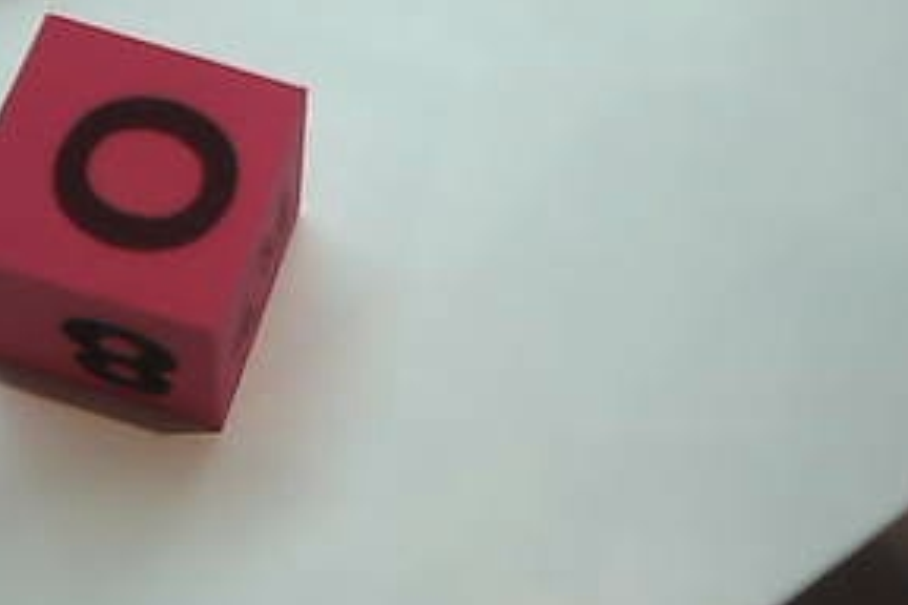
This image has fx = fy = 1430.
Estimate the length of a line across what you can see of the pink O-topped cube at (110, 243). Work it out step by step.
Real span ≈ 6.5 cm
Endpoints: (67, 379), (172, 52)
Apparent span = √((172 − 67)² + (379 − 52)²) = 343 px
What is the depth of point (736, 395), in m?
0.284
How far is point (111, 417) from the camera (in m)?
0.275
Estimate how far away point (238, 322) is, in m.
0.249
